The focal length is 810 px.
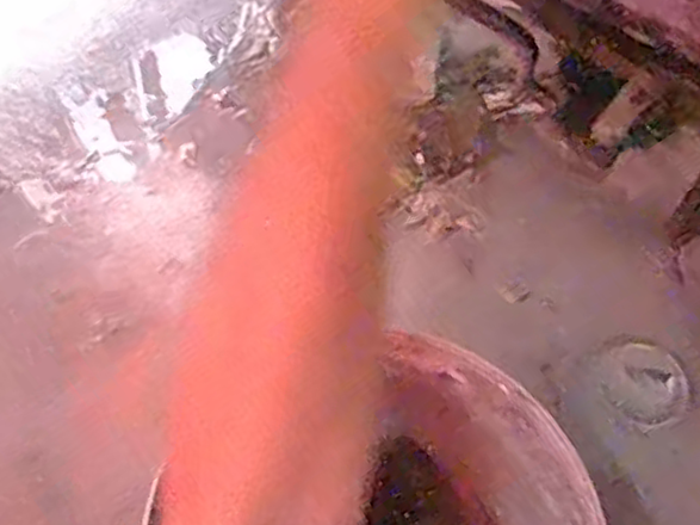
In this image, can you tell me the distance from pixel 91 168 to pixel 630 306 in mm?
634

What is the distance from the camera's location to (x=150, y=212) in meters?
0.93

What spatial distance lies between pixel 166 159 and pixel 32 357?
0.900ft

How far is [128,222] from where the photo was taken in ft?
3.03

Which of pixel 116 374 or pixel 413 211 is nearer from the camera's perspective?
pixel 116 374

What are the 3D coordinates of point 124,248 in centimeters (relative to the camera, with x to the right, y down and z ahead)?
(-25.7, -1.6, 91.2)

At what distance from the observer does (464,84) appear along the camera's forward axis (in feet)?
3.07

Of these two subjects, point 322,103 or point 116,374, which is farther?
point 322,103

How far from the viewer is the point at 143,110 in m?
0.97

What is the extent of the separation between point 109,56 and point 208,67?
0.12 meters

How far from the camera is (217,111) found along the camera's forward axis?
0.98m

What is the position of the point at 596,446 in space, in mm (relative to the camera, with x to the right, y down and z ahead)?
(268, 200, 890)

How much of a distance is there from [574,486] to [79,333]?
56.1 cm

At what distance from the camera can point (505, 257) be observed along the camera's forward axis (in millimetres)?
928

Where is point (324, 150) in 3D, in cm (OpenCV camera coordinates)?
(-3.0, -13.4, 97.3)

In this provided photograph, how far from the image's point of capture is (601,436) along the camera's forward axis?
2.925 ft

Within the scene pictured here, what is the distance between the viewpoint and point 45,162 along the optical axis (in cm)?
94.5

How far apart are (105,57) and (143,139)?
0.12 metres

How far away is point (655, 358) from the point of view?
2.924 feet

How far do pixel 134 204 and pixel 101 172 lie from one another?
0.06m
